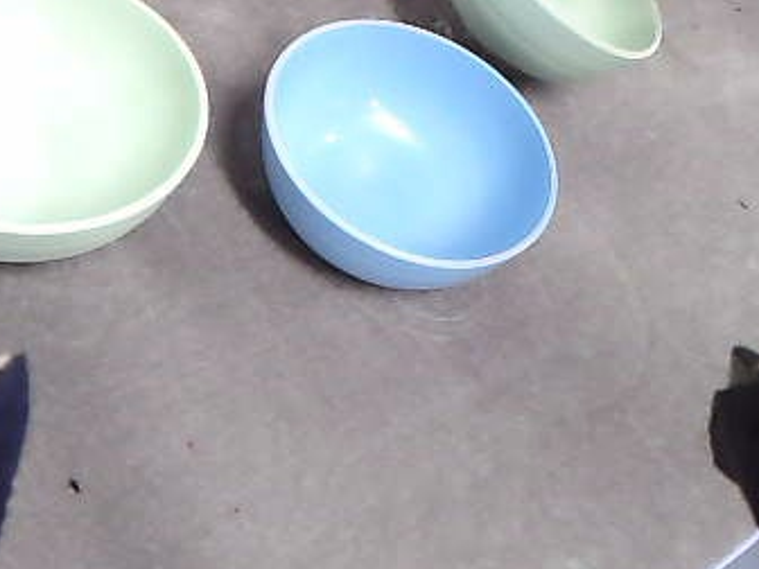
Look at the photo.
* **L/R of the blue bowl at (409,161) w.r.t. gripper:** Right
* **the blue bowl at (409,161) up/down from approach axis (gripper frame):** 3.8 in down
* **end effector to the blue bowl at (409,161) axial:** 14.2 in
